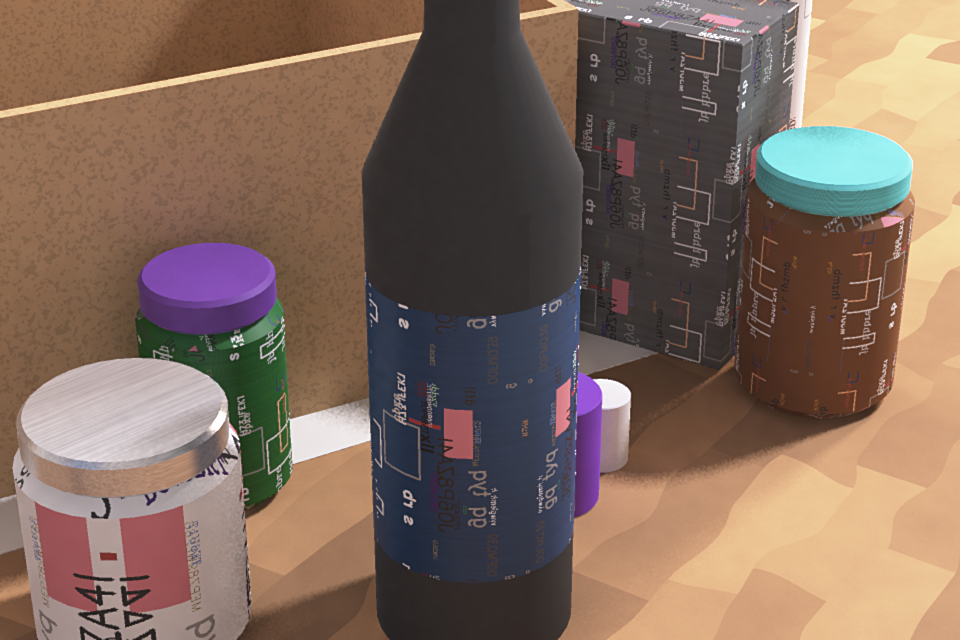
camera to the jar @ (132, 505) distance pls
~65.6 cm

Checking: how far is the spot at pixel (845, 486) from the box @ (674, 162)?
~16.6 cm

Let me know the depth of the box @ (674, 162).
~85.8 cm

Which of the spot at pixel (845, 486) and the spot at pixel (885, 36) is at the front, depth-wise?
the spot at pixel (845, 486)

What's the distance from my viewpoint to the spot at pixel (936, 49)?
~126.6 cm

How much distance separates the camera from the spot at pixel (98, 427)?
~66.9 cm

Checking: how far is the spot at pixel (77, 598) from my camera right now?
~67.4 cm

What's the range from the camera to the spot at pixel (863, 289)?
~82.1 cm

